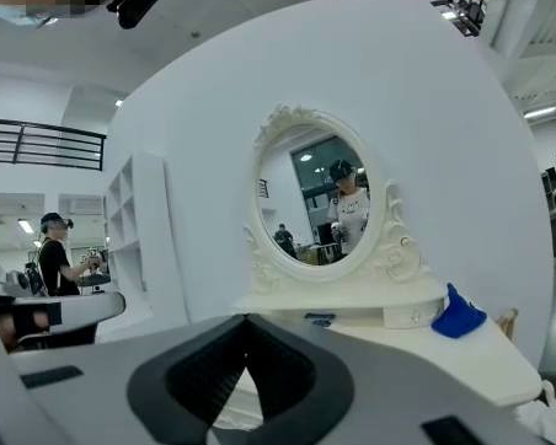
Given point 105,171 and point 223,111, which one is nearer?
point 223,111

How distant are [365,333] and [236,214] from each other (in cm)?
71.4

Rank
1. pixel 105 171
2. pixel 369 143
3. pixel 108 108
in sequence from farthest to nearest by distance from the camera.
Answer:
pixel 108 108 > pixel 105 171 > pixel 369 143

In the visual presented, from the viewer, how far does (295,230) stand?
755 millimetres

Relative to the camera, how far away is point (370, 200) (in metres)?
0.610

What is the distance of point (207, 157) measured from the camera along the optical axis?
0.995m

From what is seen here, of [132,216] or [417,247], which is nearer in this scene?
[417,247]

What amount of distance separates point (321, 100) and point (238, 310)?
91.6cm

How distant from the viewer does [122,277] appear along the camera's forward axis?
128.4 cm

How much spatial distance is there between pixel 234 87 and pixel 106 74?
454.6 cm

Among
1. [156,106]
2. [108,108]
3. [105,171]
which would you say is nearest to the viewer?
[156,106]

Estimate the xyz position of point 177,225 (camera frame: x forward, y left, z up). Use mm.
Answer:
(1144, 678, -22)

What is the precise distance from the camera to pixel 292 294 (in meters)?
0.714

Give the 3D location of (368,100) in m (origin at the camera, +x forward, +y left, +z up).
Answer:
(0.596, -0.346, 0.442)

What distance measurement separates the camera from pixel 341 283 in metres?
0.643

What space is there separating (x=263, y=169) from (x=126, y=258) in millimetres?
1545

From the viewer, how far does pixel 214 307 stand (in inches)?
38.77

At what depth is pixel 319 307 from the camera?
0.572 metres

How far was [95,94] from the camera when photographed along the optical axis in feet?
7.860

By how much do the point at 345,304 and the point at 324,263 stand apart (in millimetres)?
188

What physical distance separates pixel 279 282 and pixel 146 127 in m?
1.875

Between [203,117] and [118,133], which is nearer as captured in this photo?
[203,117]

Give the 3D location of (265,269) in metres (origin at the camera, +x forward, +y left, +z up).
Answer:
(0.783, 0.052, -0.203)
